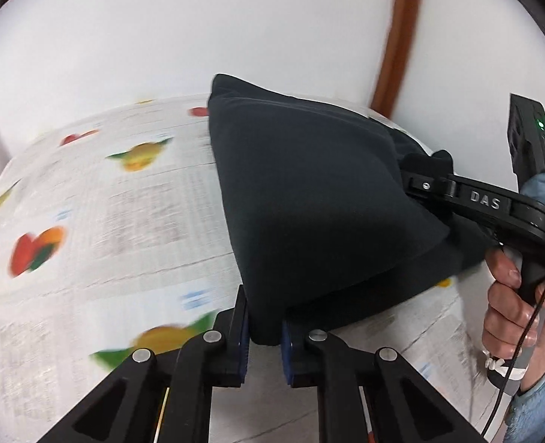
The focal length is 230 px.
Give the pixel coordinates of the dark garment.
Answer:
(311,212)

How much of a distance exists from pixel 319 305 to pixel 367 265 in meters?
0.043

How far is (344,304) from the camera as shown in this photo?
139 millimetres

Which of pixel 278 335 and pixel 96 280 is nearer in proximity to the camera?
pixel 278 335

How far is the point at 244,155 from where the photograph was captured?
13.1cm

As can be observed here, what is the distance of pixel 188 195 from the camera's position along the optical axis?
0.667 feet

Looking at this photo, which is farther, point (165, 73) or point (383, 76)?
point (383, 76)

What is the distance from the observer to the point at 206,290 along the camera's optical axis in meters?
0.143

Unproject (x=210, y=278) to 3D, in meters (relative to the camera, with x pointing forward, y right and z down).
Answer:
(0.150, -0.042, 0.038)

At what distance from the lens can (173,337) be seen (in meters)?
0.116

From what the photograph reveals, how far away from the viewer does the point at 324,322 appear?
13.0 cm

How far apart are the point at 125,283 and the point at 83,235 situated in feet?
0.238

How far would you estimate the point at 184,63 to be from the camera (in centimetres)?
35.9

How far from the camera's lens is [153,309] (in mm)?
126

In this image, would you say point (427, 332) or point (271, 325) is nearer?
point (271, 325)

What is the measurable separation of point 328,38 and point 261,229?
0.586 m

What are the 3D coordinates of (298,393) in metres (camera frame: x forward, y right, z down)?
(0.103, 0.016, 0.097)

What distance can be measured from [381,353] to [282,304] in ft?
0.154

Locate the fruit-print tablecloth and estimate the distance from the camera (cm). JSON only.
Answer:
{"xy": [116, 212], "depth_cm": 17.4}
